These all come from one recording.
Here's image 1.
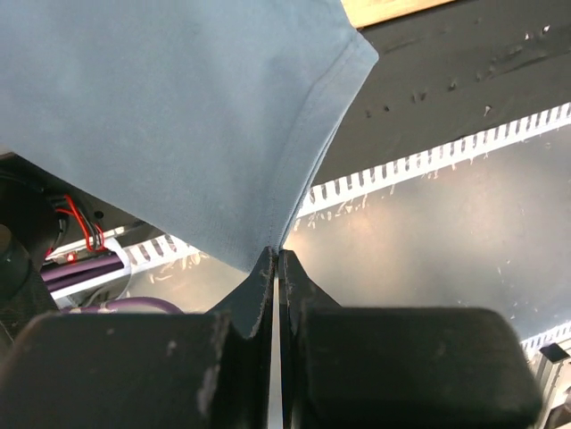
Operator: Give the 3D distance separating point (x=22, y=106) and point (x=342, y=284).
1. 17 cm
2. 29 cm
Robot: 2. 29 cm
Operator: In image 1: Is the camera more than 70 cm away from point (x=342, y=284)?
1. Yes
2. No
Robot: 2. No
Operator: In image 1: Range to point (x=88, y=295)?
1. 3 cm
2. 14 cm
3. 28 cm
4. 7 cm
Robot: 3. 28 cm
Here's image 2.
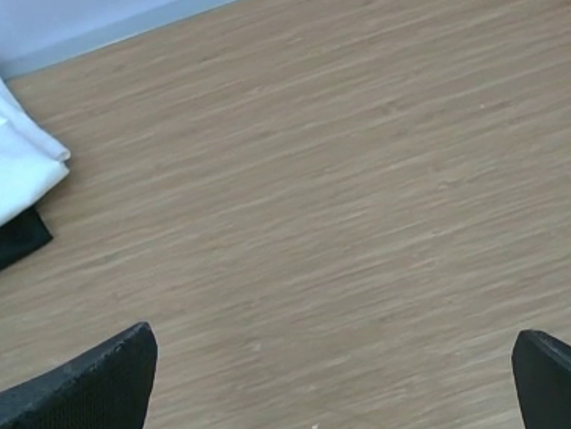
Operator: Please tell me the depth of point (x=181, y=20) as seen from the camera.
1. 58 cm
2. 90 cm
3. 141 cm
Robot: 1. 58 cm
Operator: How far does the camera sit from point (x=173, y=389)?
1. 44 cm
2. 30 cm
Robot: 1. 44 cm
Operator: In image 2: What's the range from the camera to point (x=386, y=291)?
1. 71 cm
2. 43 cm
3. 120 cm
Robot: 2. 43 cm
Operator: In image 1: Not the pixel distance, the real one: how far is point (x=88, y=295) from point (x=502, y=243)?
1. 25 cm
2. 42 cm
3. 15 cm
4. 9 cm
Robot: 2. 42 cm
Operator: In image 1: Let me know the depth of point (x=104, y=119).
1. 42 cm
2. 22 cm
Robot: 2. 22 cm
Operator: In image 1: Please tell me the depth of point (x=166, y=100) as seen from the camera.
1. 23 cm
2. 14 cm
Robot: 1. 23 cm
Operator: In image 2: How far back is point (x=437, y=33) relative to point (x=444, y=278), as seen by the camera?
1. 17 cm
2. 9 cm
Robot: 2. 9 cm
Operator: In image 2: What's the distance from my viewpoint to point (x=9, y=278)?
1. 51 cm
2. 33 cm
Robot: 1. 51 cm
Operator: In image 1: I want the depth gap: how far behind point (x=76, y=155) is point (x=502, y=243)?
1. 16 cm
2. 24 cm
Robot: 1. 16 cm
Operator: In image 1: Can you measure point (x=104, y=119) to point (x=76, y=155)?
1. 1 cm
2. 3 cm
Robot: 2. 3 cm
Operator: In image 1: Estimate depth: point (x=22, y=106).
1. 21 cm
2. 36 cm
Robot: 1. 21 cm
